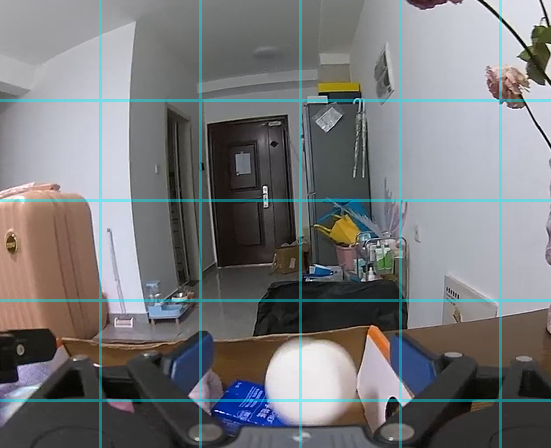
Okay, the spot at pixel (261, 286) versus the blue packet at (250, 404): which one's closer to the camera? The blue packet at (250, 404) is in front.
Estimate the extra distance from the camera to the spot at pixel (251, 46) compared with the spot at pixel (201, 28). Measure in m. Just about 0.56 metres.
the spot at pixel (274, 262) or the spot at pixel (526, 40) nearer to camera It looks like the spot at pixel (526, 40) is nearer.
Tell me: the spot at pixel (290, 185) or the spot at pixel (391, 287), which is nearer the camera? The spot at pixel (391, 287) is nearer.
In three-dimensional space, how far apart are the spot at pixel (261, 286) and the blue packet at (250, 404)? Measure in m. It's about 3.47 metres.
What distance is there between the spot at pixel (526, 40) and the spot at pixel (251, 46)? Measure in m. It comes to 3.33 metres.
